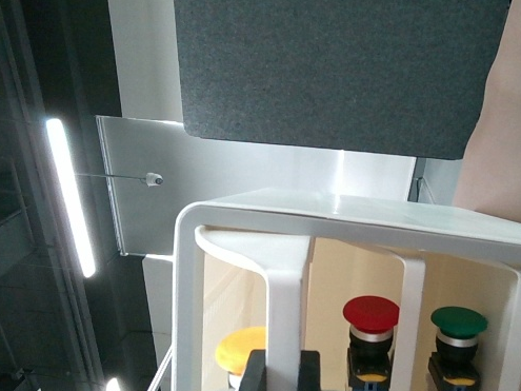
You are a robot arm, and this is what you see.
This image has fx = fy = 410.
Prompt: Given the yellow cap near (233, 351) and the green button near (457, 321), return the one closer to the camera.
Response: The yellow cap sits closer.

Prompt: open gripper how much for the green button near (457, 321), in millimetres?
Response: About 36 mm across.

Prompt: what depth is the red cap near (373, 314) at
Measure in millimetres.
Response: Maybe 277 mm.

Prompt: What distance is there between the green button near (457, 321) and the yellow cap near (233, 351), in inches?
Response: Around 6.4 in.

